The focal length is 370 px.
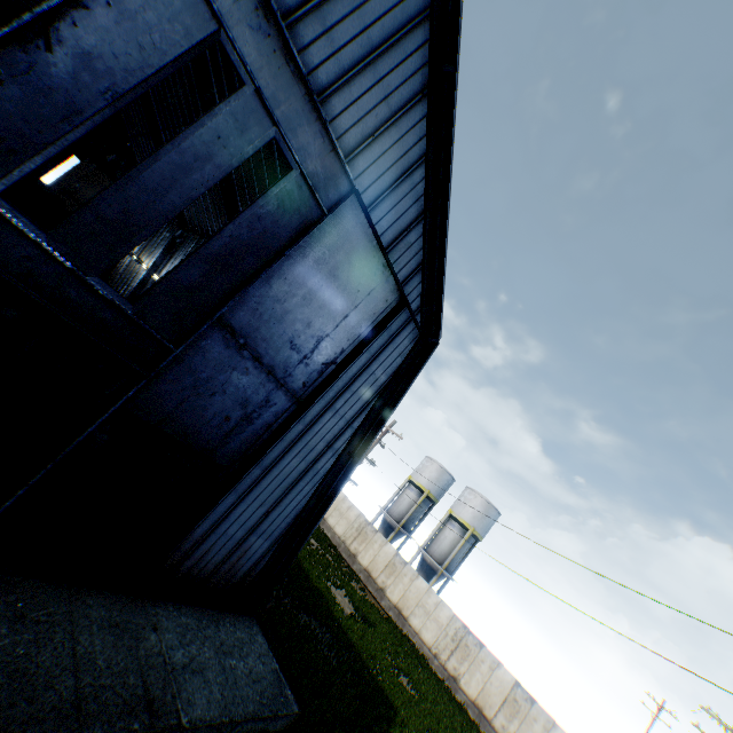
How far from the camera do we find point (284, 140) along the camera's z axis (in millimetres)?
7227

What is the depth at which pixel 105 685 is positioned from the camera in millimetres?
6645

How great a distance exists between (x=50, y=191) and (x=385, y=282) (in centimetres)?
4685

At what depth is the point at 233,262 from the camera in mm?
7539

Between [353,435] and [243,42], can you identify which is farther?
[353,435]

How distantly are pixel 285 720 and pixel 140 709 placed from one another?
4.85m

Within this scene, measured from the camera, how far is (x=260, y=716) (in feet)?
29.2

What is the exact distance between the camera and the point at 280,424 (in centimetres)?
1005

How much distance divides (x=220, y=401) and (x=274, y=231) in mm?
4111

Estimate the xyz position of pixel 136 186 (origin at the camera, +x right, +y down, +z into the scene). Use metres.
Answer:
(-3.81, -2.99, 6.08)

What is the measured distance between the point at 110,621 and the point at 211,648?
9.44ft

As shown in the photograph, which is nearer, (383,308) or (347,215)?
(347,215)

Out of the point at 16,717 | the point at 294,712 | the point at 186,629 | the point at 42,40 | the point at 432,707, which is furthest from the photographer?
the point at 432,707

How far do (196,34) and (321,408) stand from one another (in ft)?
27.6

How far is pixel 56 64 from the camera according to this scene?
503cm

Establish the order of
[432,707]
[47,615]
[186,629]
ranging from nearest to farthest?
[47,615]
[186,629]
[432,707]

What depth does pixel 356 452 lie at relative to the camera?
12.7 meters

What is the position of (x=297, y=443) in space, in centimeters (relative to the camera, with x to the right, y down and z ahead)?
(-206, 230, 1091)

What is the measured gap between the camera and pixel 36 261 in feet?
18.6

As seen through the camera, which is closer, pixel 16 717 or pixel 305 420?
pixel 16 717

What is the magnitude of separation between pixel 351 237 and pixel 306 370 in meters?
3.67

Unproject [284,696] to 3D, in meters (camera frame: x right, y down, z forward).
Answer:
(-2.26, 9.14, 10.13)

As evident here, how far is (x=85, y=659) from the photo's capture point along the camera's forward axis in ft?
22.1
